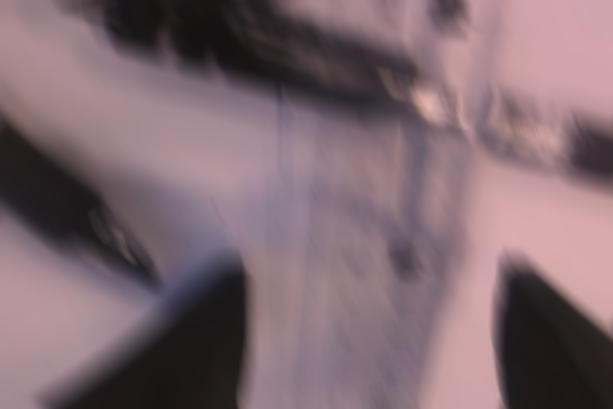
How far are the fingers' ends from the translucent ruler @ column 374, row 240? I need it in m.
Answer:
0.013 m
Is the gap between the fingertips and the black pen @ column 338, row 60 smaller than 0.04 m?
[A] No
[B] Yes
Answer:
A
